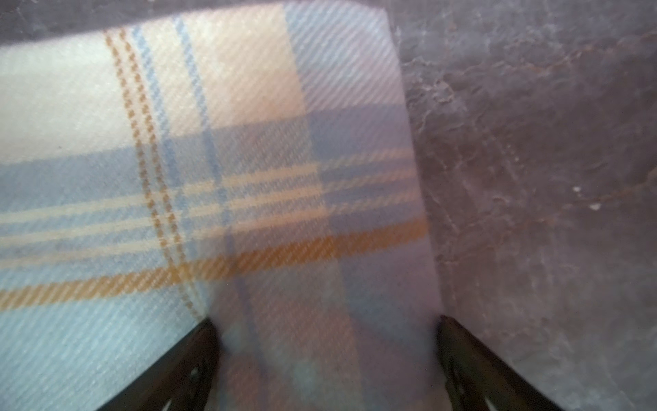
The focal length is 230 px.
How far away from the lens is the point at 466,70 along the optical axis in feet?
0.352

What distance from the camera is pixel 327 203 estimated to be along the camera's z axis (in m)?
0.098

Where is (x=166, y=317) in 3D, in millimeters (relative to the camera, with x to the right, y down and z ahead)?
(-64, 43, 93)

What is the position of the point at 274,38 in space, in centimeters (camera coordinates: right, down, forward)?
(-1.9, -5.8, 8.8)

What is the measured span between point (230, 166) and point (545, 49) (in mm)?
152

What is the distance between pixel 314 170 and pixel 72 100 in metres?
0.091

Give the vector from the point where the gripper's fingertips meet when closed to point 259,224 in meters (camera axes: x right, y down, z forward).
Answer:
(-0.028, -0.042, 0.000)

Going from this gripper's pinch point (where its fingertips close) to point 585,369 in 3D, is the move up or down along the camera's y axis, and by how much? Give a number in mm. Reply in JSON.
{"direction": "down", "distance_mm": 19}

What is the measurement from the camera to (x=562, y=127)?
0.350 ft

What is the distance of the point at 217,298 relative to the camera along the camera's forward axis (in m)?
0.095

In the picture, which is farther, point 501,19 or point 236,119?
point 501,19

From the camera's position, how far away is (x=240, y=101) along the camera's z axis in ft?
0.288

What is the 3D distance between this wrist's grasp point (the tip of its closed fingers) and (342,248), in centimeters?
3.3

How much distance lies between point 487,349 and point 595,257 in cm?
7.6

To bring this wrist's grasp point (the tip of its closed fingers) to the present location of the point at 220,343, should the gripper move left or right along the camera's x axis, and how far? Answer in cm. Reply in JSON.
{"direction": "left", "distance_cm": 4.4}

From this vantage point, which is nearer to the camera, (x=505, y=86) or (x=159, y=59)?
(x=159, y=59)

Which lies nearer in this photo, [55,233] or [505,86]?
[55,233]

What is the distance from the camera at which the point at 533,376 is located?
0.334 ft

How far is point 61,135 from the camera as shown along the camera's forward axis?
8.3 centimetres

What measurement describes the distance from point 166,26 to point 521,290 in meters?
0.178

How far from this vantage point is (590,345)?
0.102 metres

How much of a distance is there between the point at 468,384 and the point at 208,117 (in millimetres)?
128

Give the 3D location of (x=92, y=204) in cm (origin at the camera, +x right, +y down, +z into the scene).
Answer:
(-8.6, 0.1, 8.5)

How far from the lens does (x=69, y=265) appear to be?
86 mm
